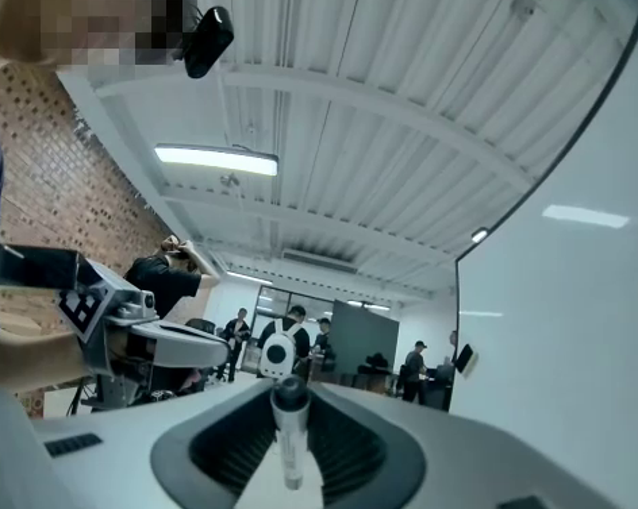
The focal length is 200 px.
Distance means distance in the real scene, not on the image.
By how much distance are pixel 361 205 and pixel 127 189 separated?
9.605ft

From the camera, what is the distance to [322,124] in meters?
1.68

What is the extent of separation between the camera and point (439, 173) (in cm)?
191.3

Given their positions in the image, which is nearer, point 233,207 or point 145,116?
point 145,116

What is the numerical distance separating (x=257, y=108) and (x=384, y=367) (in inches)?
122.62

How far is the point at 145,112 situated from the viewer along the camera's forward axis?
57.96 inches

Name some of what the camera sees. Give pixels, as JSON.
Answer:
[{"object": "marker", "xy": [288, 436]}]

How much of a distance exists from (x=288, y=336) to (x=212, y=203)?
6.978 feet

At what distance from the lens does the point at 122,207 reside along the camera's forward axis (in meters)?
1.80

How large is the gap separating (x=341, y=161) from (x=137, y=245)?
2.82 m

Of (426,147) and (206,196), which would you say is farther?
(206,196)

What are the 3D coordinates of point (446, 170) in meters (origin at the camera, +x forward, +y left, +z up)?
(1.858, -1.270, 0.841)

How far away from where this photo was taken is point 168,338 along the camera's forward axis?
0.516 feet

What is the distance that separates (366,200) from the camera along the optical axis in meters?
2.52

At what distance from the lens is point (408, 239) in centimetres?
313.5

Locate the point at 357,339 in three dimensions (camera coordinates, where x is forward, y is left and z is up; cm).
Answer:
(209.2, -43.0, -90.7)

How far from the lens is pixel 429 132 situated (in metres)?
1.38

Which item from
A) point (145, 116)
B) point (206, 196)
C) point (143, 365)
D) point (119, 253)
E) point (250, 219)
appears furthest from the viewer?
point (250, 219)
